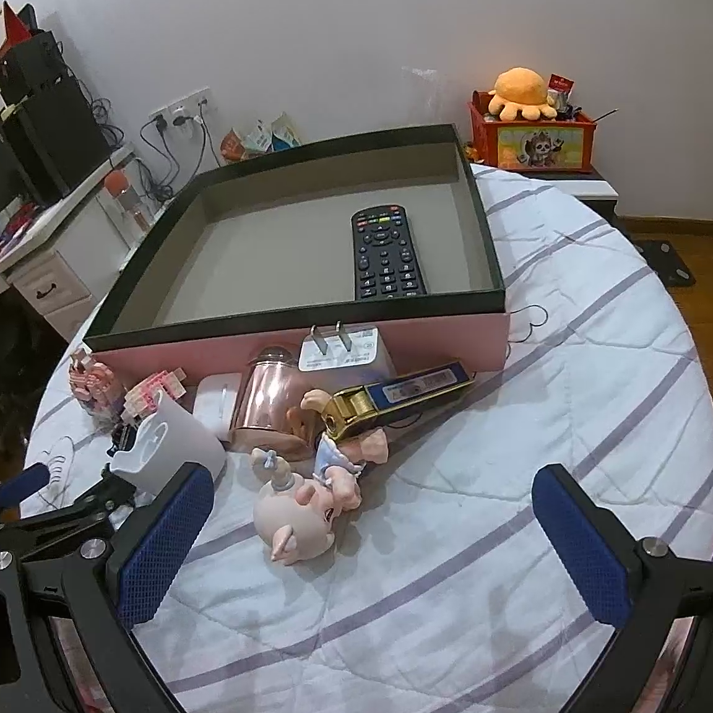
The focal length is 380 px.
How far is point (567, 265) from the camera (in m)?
0.24
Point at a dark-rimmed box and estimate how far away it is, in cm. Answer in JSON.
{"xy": [248, 260], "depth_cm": 32.0}
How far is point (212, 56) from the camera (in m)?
0.81
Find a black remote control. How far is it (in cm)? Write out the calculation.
Position in the image: (385, 271)
Edge pixels: (354, 254), (414, 249)
Size in the image = √((414 - 354)² + (254 - 249)²) = 60 px
Real size ≈ 4.2 cm
Depth = focal length × real size / size in the image = 380 × 4.2 / 60 = 26.6 cm
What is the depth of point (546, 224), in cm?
27.3
